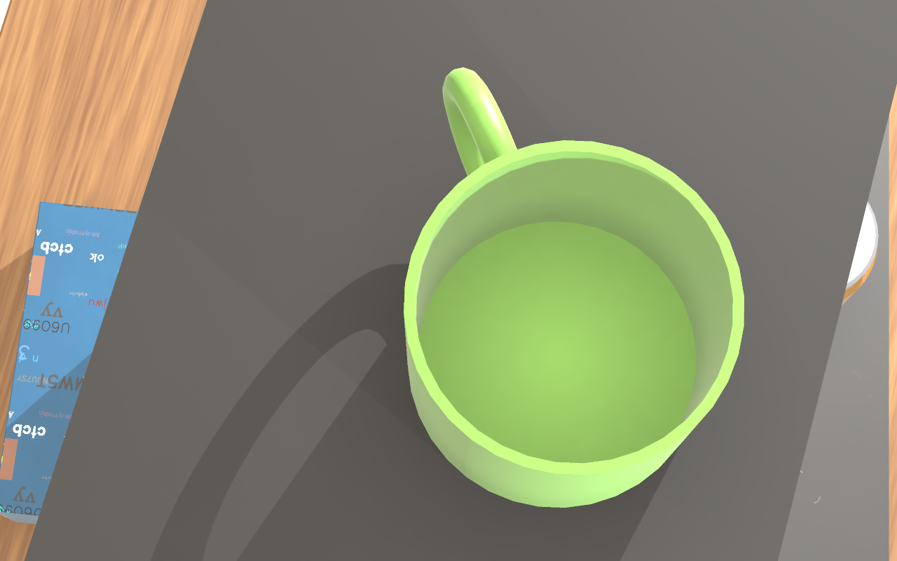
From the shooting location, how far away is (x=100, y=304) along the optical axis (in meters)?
1.241

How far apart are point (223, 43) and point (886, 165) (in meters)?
0.768

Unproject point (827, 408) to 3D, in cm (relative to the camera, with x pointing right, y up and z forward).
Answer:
(23.8, -8.0, 129.9)

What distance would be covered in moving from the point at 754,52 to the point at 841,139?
3.9 cm

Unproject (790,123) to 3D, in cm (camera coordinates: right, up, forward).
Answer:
(10.7, 4.9, 64.5)

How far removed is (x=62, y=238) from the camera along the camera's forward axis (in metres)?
1.249

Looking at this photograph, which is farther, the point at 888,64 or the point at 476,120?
the point at 888,64

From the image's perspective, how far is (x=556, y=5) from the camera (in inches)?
25.70

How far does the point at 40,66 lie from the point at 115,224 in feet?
0.502

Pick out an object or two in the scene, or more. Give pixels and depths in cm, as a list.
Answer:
- mug (565, 312): 62.8 cm

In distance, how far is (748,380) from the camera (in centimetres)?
62.8

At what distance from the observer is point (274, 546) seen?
0.617 metres

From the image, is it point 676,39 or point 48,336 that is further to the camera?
point 48,336

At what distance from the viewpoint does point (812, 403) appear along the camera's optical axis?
62.7cm

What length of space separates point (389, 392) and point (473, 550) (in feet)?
0.177

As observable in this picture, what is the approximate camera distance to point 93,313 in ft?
4.067

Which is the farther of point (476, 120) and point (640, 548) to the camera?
point (640, 548)

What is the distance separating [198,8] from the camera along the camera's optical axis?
4.436 feet
